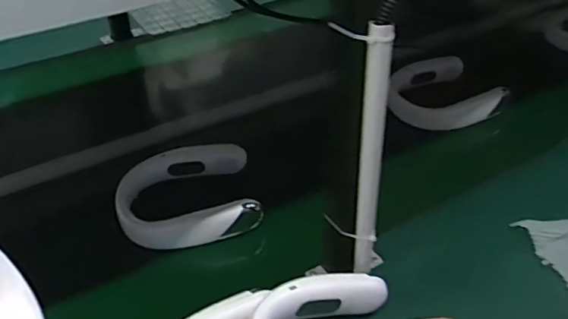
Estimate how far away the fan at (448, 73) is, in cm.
105.9
